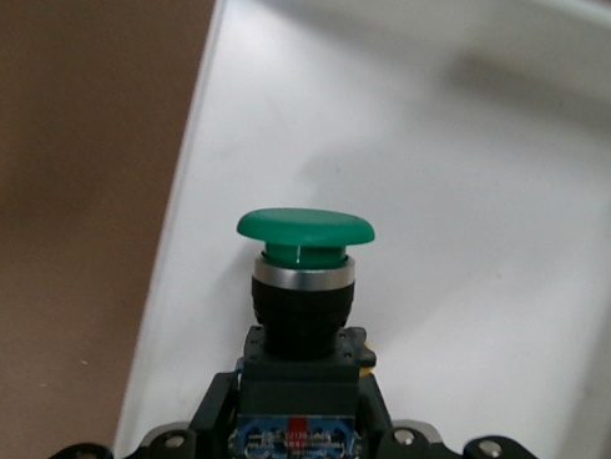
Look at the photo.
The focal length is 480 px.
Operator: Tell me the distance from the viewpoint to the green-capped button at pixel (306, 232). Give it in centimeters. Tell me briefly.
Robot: Roughly 12.9 cm from the viewpoint.
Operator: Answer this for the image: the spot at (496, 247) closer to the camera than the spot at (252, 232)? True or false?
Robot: false
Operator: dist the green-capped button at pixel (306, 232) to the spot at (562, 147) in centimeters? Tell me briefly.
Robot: The distance is about 13.2 cm.
